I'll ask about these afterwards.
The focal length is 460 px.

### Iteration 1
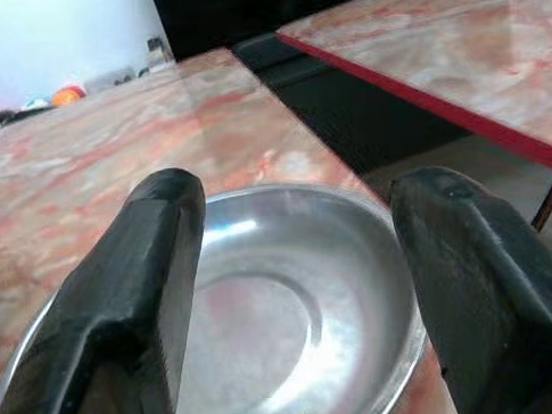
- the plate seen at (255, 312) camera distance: 22 centimetres
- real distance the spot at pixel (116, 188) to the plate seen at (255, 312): 27 centimetres

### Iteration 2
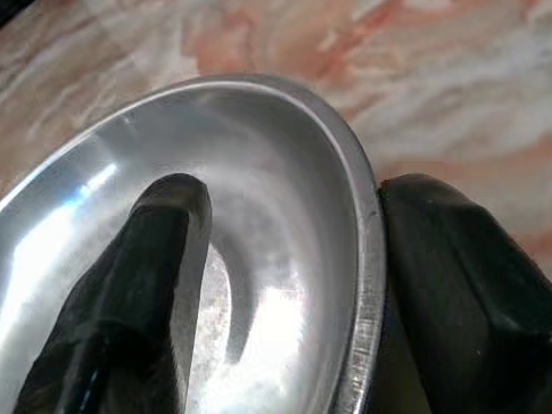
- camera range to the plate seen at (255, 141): 16 centimetres
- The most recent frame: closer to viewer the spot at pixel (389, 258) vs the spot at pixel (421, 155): the spot at pixel (389, 258)
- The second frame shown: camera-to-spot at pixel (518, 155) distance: 14 centimetres
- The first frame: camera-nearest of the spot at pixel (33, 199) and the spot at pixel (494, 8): the spot at pixel (33, 199)
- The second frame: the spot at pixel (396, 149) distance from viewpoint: 16 centimetres
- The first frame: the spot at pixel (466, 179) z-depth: 9 centimetres
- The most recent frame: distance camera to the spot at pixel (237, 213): 16 centimetres
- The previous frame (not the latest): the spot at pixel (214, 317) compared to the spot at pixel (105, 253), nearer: the spot at pixel (105, 253)
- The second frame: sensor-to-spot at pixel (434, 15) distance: 20 centimetres
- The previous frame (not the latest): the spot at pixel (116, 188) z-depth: 43 centimetres
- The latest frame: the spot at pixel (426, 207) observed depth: 8 centimetres
